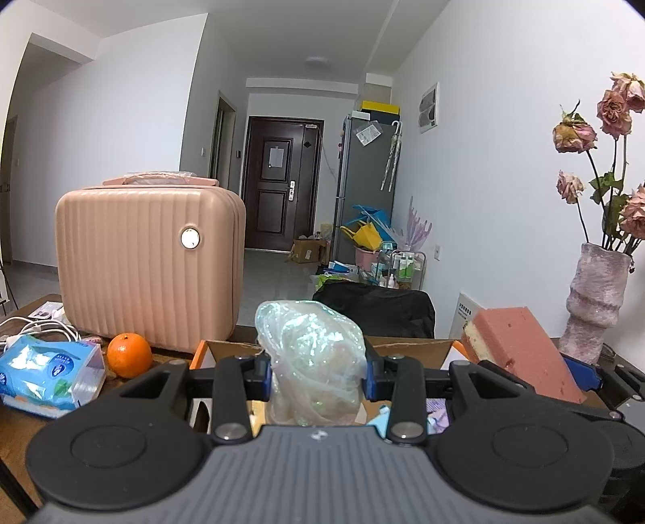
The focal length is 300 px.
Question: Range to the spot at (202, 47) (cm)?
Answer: 210.3

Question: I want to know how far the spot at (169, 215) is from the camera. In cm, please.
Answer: 33.7

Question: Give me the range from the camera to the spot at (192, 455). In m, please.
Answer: 0.048

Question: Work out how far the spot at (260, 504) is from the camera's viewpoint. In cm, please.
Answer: 3.8

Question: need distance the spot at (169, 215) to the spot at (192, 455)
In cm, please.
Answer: 34.7

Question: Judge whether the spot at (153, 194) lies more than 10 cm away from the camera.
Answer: Yes.

